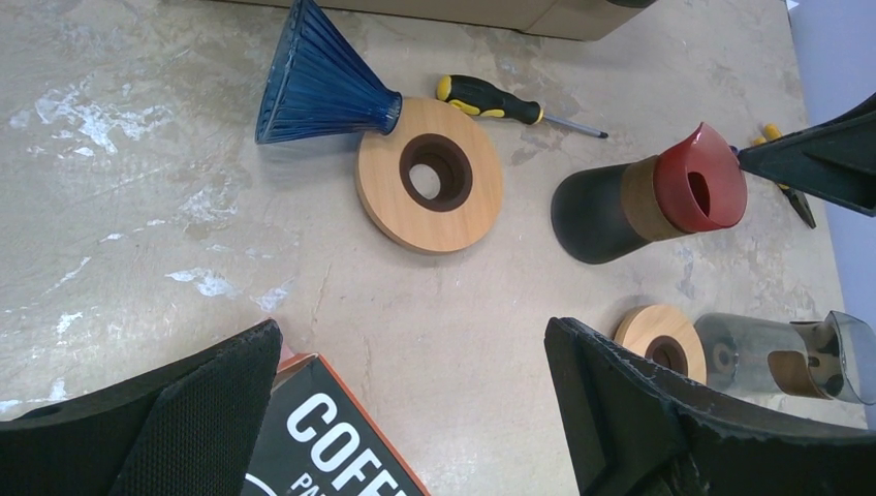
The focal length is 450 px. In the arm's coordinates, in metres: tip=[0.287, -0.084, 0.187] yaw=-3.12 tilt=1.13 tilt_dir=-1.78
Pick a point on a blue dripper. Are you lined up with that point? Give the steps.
Blue dripper: pixel (319, 78)
Going straight down, the gripper lands at: (320, 340)
Error right in the picture ~ -0.025 m
Error up in the picture ~ 0.145 m
Picture right, in the arm's axes = (cos(yaw), sin(yaw)) = (cos(-3.12), sin(-3.12)) = (-1.000, -0.022)
Picture up, in the arm's axes = (-sin(yaw), cos(yaw)) = (0.022, -1.000)
Move = error right * picture right + error up * picture up = -0.025 * (-1.000, -0.022) + 0.145 * (0.022, -1.000) = (0.028, -0.144) m
Goal = tip + move = (0.287, -0.084) + (0.028, -0.144) = (0.315, -0.228) m
Distance to move = sqrt(0.028**2 + (-0.144)**2) = 0.147 m
Lined up (within 0.02 m)? 0.147 >= 0.02, so no
